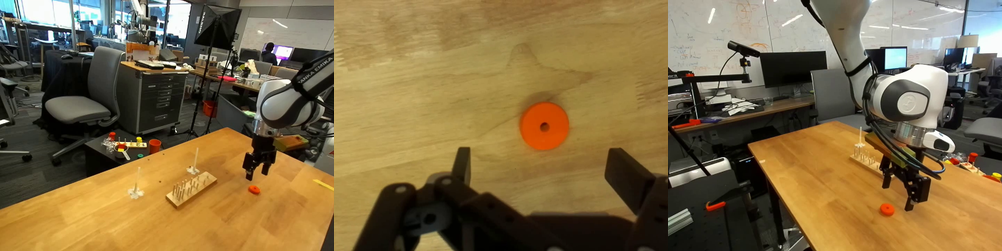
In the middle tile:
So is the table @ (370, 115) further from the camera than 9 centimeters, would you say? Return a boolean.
true
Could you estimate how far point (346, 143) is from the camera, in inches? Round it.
Close to 8 inches.
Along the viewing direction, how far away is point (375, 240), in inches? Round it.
Its depth is about 3 inches.
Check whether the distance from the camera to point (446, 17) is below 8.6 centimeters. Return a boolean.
false
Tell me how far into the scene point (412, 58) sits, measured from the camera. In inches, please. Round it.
The camera is 7 inches from point (412, 58).
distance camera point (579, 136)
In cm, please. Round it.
Its depth is about 21 centimeters.
